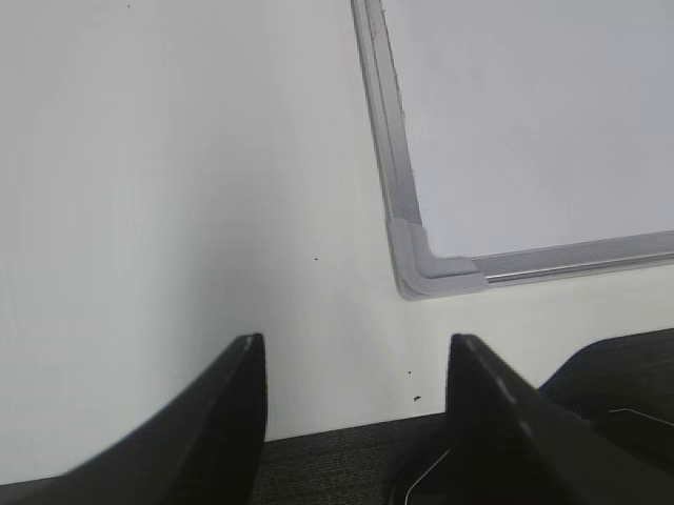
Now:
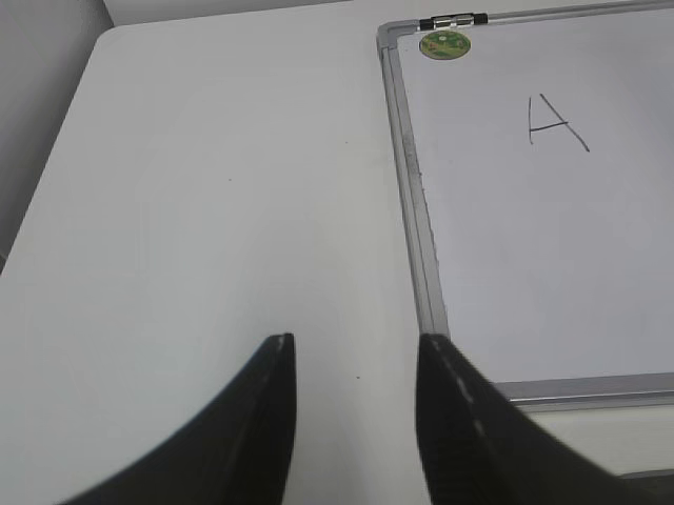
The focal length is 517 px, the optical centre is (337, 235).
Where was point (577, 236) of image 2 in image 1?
[570, 66]
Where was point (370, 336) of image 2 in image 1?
[327, 211]
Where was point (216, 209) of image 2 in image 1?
[117, 53]
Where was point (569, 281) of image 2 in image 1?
[556, 126]
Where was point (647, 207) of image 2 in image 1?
[654, 22]
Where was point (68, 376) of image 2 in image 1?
out of view
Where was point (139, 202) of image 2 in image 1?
[14, 48]
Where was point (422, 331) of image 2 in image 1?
[387, 202]
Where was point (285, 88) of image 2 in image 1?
out of view
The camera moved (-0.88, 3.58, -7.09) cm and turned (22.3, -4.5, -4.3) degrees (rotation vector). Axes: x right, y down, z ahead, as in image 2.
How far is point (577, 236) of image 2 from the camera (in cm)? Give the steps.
Match in image 1: (570, 66)
Lens distortion: small
Corrected for the turn = (570, 66) rotated by (-22.3, 4.5, 4.3) degrees = (614, 290)
Parallax in y = 290 - 236 = 54 px
Pixels from centre = 290 - 235 = 55 px
Depth = (focal length × move down - pixels from centre × move ahead) / parallax = (517 × 3.58 - 55 × (-7.09)) / 54 = (1850.86 - (-389.95)) / 54 = 2240.81 / 54 = 41.5 cm
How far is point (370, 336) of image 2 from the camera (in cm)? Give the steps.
Match in image 1: (327, 211)
Lens distortion: small
Corrected for the turn = (327, 211) rotated by (-22.3, 4.5, 4.3) degrees = (363, 420)
Parallax in y = 420 - 336 = 84 px
Pixels from centre = 420 - 235 = 185 px
Depth = (focal length × move down - pixels from centre × move ahead) / parallax = (517 × 3.58 - 185 × (-7.09)) / 84 = (1850.86 - (-1311.65)) / 84 = 3162.51 / 84 = 37.6 cm
